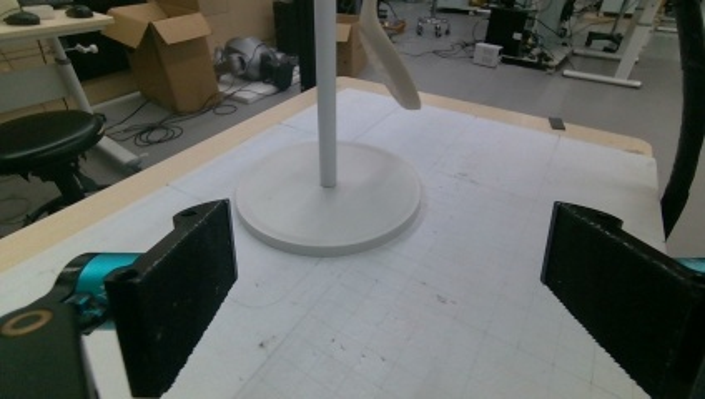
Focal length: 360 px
Is the white gridded mat at x=466, y=273 at less than 200mm from the camera? Reply YES or NO.
Answer:
NO.
Guess how far the spot at pixel x=138, y=120 is from the lens. Measure in mm.
Answer:
It's roughly 2013mm from the lens.
Checking: how far is the spot at pixel x=37, y=253 from my camera right now (mm)?
Answer:
The depth is 341mm.
Check which of the spot at pixel x=541, y=313 and the spot at pixel x=200, y=72 is farther from the camera.
Answer:
The spot at pixel x=200, y=72 is the farther one.
camera to the spot at pixel x=250, y=115 longer than camera to the spot at pixel x=308, y=128? Reply YES or NO.
Answer:
YES.
If you measured straight from the spot at pixel x=488, y=383 to the white gridded mat at x=466, y=273 with a ruler, what would you get (mm)?
Answer:
Close to 99mm.
How far do you reckon the spot at pixel x=200, y=72 is from the spot at pixel x=138, y=120 (mm)?
Answer:
Best guess: 437mm.
Estimate the distance between the camera and the spot at pixel x=488, y=383. Measure in mm.
Answer:
Roughly 244mm from the viewpoint.
